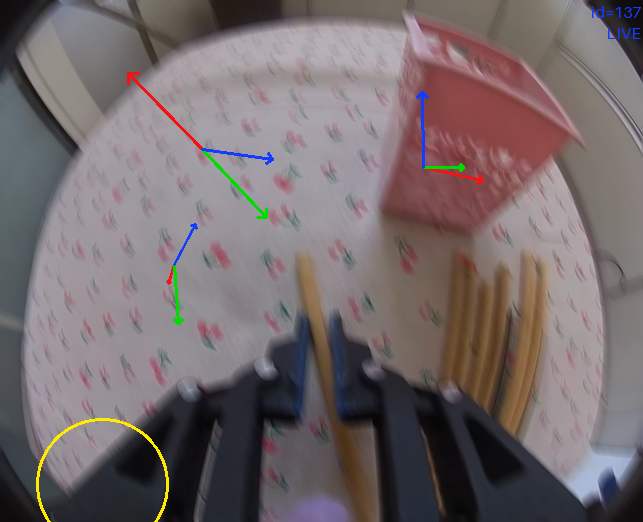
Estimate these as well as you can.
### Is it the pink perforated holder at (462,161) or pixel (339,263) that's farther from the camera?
pixel (339,263)

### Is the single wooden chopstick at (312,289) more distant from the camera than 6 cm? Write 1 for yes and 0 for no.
1

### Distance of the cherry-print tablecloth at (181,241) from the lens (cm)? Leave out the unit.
14.0

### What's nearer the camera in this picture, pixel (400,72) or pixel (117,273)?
pixel (117,273)

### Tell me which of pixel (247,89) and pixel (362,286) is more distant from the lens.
pixel (247,89)

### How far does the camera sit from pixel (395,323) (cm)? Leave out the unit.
12.6

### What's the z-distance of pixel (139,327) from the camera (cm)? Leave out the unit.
12.2

